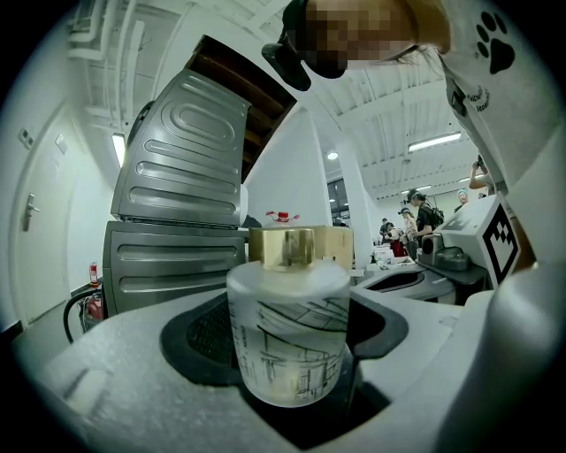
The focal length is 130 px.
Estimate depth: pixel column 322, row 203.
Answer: Approx. 115.8 centimetres.
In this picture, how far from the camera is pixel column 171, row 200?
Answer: Approx. 35.0 centimetres.
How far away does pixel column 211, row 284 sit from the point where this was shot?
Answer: Approx. 41.7 centimetres.
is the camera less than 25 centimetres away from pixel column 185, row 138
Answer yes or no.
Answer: No.
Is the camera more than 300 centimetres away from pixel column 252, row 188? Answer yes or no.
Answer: No.
